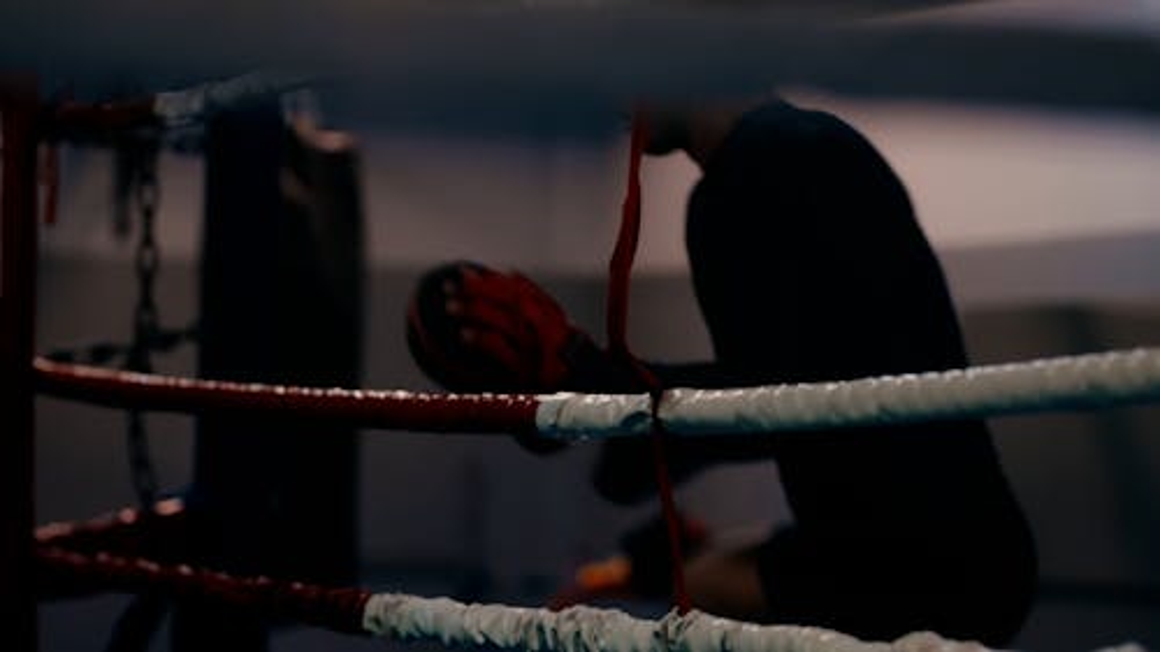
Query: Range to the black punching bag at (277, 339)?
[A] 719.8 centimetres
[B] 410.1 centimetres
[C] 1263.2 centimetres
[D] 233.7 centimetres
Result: B
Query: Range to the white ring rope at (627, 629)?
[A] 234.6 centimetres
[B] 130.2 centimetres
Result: A
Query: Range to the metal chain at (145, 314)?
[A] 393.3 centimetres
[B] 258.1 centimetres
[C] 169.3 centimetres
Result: A
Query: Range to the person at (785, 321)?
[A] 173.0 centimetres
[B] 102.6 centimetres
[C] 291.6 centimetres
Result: C
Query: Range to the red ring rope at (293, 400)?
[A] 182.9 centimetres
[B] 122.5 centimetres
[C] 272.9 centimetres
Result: C
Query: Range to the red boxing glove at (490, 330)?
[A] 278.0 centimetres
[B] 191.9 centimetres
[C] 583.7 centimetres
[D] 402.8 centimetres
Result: A
